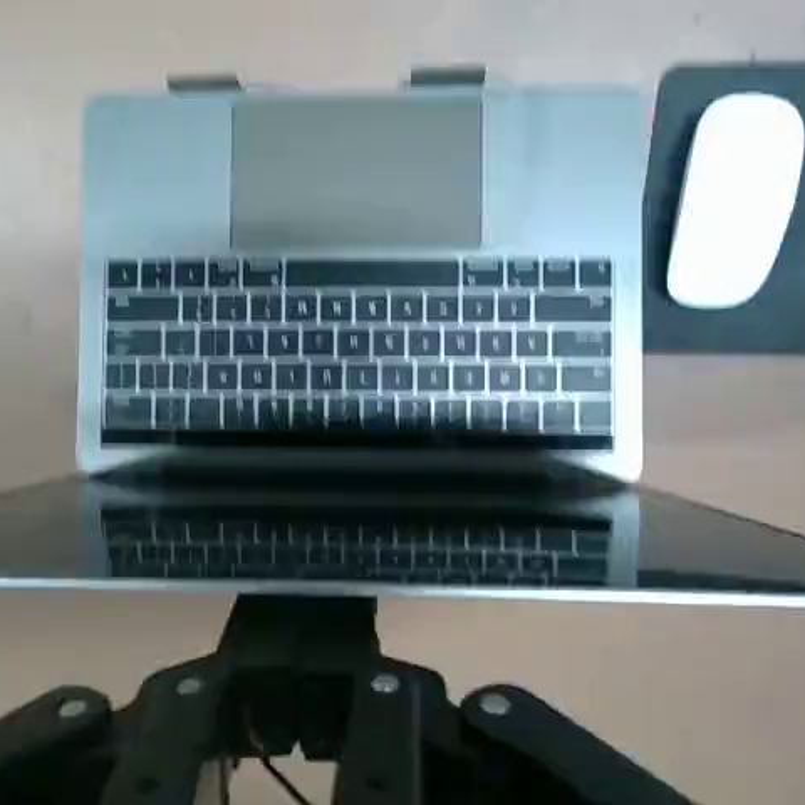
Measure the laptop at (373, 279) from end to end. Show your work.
Actual size ≈ 30.1 cm
Edge pixels: (83, 275), (640, 283)
Size in pixels = √((640 - 83)² + (283 - 275)²) = 557 px
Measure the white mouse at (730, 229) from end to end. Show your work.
Actual size ≈ 11.4 cm
Edge pixels: (714, 307), (760, 92)
Size in pixels = √((760 - 714)² + (307 - 92)²) = 220 px
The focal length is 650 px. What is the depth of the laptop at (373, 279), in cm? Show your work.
Depth = focal length × actual size / size in pixels = 650 × 30.1 / 557 = 35.1 cm
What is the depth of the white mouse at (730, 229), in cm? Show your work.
Depth = focal length × actual size / size in pixels = 650 × 11.4 / 220 = 33.7 cm
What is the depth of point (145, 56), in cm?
37.6
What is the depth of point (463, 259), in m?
0.345
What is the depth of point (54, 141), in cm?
39.6
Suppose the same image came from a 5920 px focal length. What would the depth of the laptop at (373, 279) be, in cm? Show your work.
Depth = focal length × actual size / size in pixels = 5920 × 30.1 / 557 = 319.9 cm
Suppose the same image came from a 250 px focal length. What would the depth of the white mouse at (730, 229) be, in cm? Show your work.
Depth = focal length × actual size / size in pixels = 250 × 11.4 / 220 = 13.0 cm
